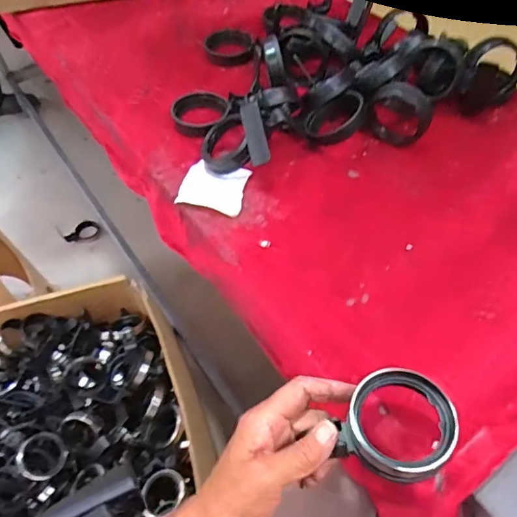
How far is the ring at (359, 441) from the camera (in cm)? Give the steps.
Edges: (349, 403), (456, 447)
Real size ≈ 8.0 cm
Apparent size = √((456 - 349)² + (447 - 403)²) = 116 px
Focal length ≈ 490 px
Depth = focal length × real size / apparent size = 490 × 8.0 / 116 = 33.8 cm
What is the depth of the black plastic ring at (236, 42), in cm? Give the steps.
Edges: (204, 46), (258, 46)
Real size ≈ 7.9 cm
Apparent size = 258 - 204 = 54 px
Depth = focal length × real size / apparent size = 490 × 7.9 / 54 = 71.7 cm
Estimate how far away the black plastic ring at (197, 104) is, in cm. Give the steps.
Edges: (170, 112), (227, 112)
Real size ≈ 7.2 cm
Apparent size = 227 - 170 = 57 px
Depth = focal length × real size / apparent size = 490 × 7.2 / 57 = 61.9 cm
